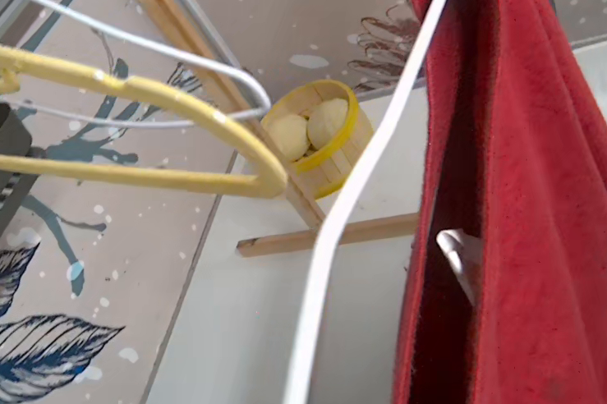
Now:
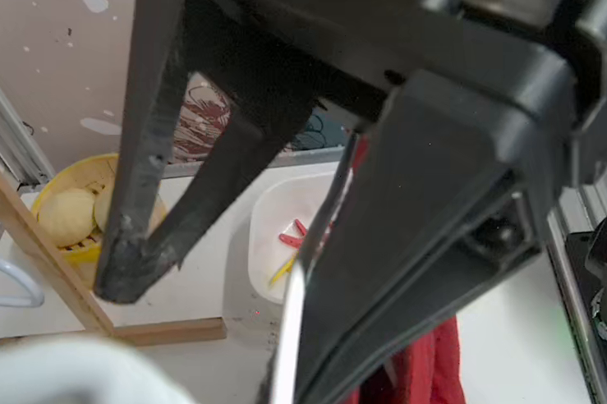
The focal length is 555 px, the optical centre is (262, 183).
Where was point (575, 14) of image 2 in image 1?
moved
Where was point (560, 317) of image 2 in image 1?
out of view
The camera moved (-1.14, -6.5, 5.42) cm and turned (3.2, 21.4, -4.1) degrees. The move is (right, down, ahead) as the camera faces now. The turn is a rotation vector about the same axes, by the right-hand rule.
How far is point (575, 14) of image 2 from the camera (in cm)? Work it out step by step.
In image 1: it moved, so can't triangulate
Depth by eye ~ 9.1 cm
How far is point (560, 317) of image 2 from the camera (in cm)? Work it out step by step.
In image 1: out of view, so can't triangulate
Depth by eye ~ 54.3 cm
